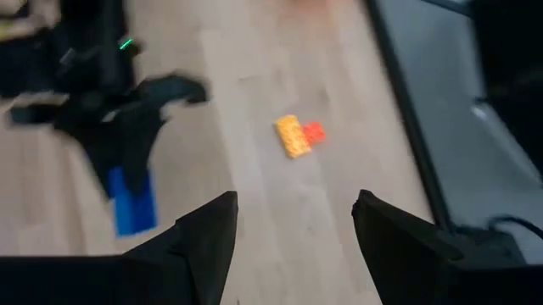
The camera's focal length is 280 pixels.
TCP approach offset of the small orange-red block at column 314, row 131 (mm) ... 323
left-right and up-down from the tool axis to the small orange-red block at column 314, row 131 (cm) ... 5.5 to the right, then 6.4 down
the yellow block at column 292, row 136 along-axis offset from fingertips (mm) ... 317
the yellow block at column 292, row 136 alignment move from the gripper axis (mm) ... 20 to the right, then 70 down
